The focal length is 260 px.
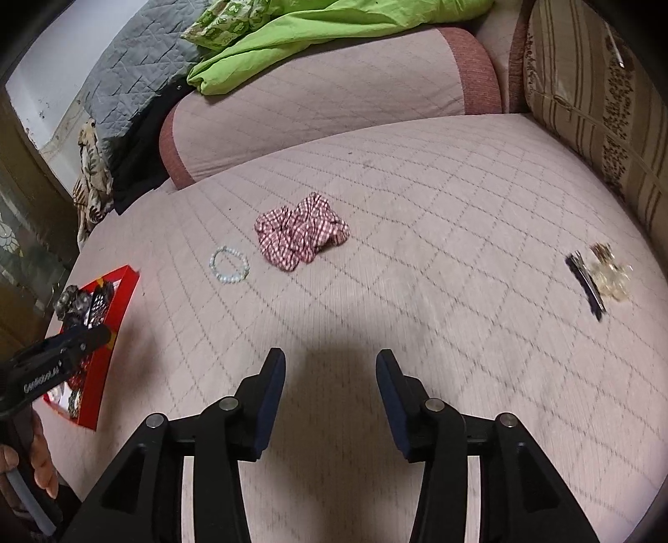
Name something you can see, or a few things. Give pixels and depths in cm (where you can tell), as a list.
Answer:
- clear ornament (600,278)
- red checked scrunchie (302,232): 23.2 cm
- red-rimmed tray (125,283): 30.7 cm
- pale bead bracelet (228,264)
- striped cushion (593,96)

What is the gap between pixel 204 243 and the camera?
322 millimetres

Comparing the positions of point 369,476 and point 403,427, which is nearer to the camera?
point 403,427

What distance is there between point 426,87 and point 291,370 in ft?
1.66

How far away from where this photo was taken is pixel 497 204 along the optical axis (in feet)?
0.69

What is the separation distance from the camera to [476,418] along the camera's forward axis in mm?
71

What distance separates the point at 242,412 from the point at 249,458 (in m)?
0.02

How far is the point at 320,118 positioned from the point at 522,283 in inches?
17.45

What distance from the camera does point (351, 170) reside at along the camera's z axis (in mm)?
313

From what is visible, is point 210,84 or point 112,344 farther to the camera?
point 210,84

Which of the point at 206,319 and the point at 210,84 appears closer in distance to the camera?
the point at 206,319

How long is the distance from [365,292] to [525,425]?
0.16 m

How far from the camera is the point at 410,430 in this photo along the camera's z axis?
70mm

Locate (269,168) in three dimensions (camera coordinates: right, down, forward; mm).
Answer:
(-102, -204, 393)

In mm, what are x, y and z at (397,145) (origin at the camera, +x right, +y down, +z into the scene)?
(99, -208, 324)

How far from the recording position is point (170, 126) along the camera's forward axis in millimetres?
444

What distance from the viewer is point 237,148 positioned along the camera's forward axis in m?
0.47

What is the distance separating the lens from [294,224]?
24.4cm
